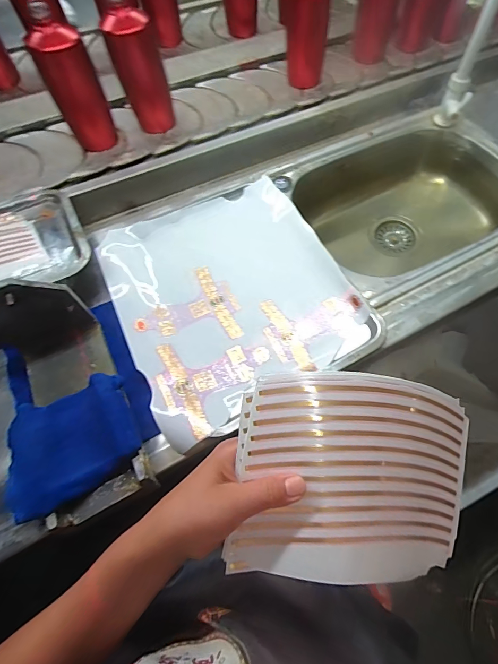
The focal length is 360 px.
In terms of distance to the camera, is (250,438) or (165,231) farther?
(165,231)

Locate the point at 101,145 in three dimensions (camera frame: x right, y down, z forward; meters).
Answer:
(-0.268, -0.347, 0.695)

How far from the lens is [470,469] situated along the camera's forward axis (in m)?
0.920

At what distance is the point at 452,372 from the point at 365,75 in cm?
81.0

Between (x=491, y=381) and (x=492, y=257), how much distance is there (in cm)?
76.4

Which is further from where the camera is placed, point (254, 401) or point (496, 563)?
point (496, 563)

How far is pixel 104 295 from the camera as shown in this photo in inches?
22.33

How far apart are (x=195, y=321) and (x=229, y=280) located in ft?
0.268

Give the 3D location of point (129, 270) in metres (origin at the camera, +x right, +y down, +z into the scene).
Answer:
(-0.175, -0.093, 0.565)

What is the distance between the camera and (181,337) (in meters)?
0.515

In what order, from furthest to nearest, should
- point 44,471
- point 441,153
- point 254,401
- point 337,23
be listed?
point 337,23 > point 441,153 > point 44,471 > point 254,401

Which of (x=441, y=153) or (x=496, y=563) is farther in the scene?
(x=496, y=563)

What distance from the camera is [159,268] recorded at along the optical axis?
0.589 m

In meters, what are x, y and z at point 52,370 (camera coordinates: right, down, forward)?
(-0.251, 0.048, 0.508)

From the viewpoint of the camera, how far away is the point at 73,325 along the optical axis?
1.694 feet

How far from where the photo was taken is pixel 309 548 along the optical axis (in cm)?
29.8

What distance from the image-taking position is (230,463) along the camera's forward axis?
0.973 feet

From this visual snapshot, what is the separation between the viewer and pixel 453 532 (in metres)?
0.346

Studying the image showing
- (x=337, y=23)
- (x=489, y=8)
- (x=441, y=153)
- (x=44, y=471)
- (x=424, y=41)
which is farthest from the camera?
(x=337, y=23)

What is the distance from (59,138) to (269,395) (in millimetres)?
714

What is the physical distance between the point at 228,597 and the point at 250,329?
298 millimetres

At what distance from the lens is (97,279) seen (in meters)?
0.574
